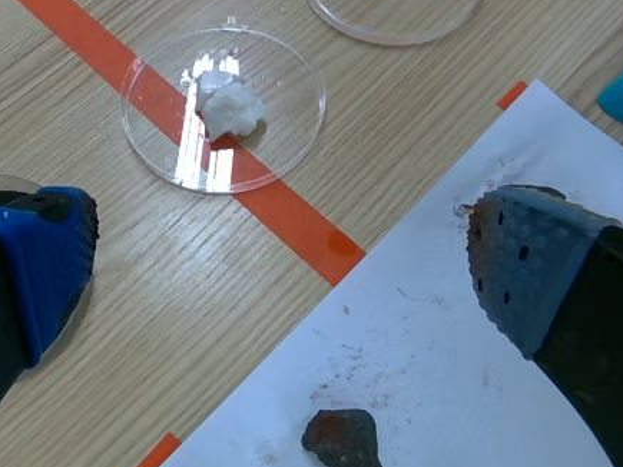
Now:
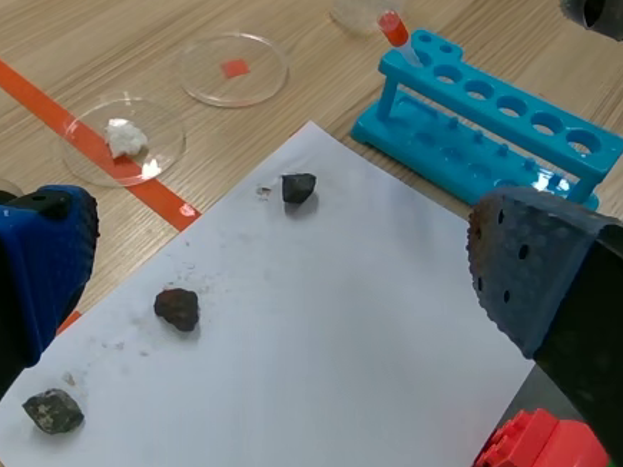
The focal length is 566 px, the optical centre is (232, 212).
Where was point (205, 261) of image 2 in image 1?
[378, 345]
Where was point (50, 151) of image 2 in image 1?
[106, 122]
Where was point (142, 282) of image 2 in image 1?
[275, 383]
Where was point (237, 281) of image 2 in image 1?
[434, 387]
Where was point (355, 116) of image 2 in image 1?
[608, 70]
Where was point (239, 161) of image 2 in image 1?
[419, 149]
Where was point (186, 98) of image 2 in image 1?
[320, 26]
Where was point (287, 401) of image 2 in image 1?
out of view
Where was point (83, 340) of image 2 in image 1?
out of view
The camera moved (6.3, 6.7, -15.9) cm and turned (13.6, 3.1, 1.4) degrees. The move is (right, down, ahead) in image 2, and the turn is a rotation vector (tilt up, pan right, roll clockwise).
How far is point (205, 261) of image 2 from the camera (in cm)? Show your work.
Same point in image 1: (378, 345)
Lens distortion: small
Without the rotation = (378, 345) rotated by (-13.6, -3.1, -1.4) degrees = (362, 492)
Disparity in y = 492 - 261 = 231 px
Pixels from centre = 492 - 212 = 280 px
Depth = (focal length * move down - pixels from centre * move ahead) / disparity = (566 * 6.7 - 280 * (-15.9)) / 231 = (3792.2 - (-4452)) / 231 = 8244.2 / 231 = 35.7 cm
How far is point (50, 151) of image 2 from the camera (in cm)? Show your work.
Same point in image 1: (106, 122)
Lens distortion: small
Without the rotation = (106, 122) rotated by (-13.6, -3.1, -1.4) degrees = (74, 260)
Disparity in y = 260 - 151 = 109 px
Pixels from centre = 260 - 212 = 48 px
Depth = (focal length * move down - pixels from centre * move ahead) / disparity = (566 * 6.7 - 48 * (-15.9)) / 109 = (3792.2 - (-763.2)) / 109 = 4555.4 / 109 = 41.8 cm
